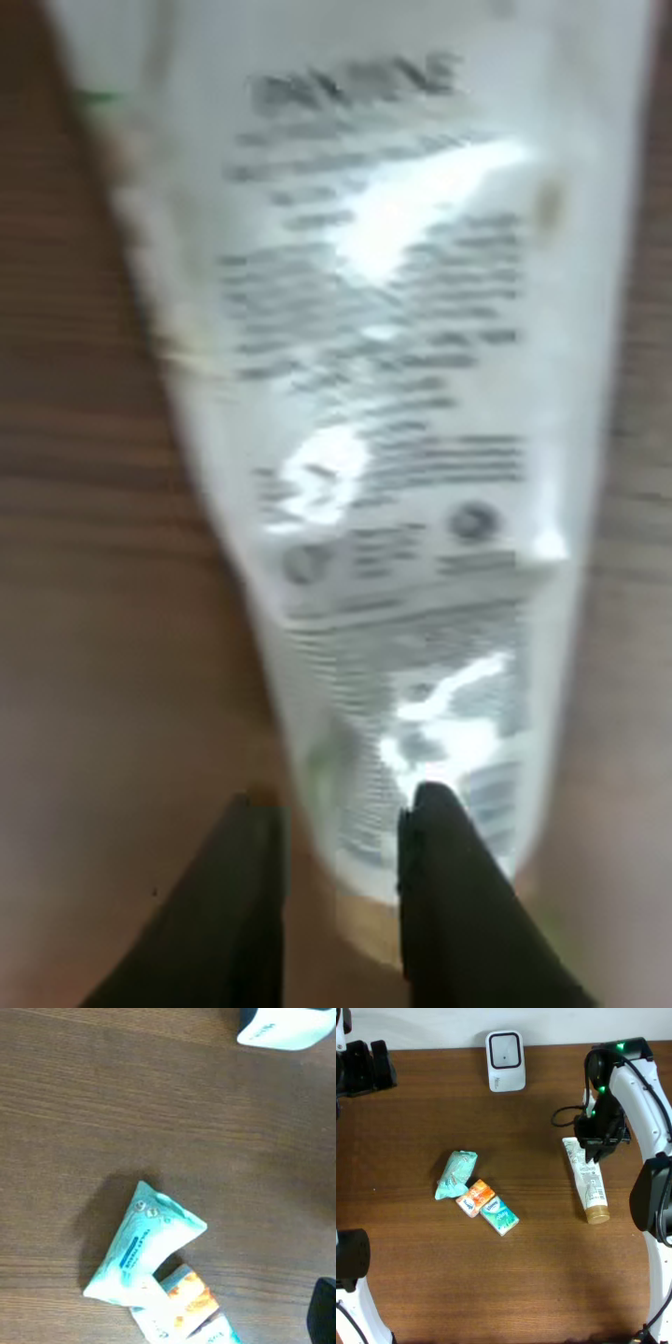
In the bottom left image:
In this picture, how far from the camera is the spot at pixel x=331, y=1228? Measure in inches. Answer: Approximately 20.6 inches.
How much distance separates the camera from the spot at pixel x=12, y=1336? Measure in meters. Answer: Approximately 0.407 meters.
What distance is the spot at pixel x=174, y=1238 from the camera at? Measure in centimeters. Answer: Approximately 41.3 centimeters.
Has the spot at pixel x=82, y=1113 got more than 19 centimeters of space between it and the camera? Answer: Yep.
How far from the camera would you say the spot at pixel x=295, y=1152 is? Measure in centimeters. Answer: Approximately 50.9 centimeters.
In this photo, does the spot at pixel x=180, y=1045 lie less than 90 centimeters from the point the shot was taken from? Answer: Yep.
